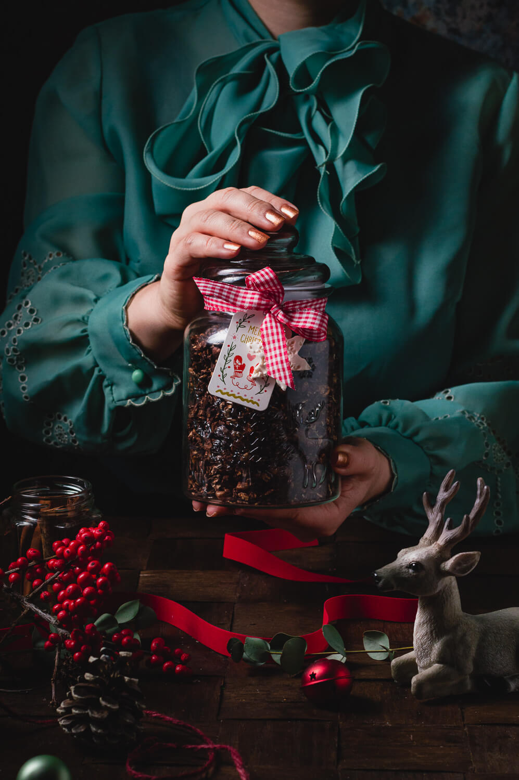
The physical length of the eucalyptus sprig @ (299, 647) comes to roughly 0.13 m.
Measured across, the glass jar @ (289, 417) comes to 0.11 m.
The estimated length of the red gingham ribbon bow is 0.10 m.
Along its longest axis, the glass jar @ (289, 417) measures 0.20 m.
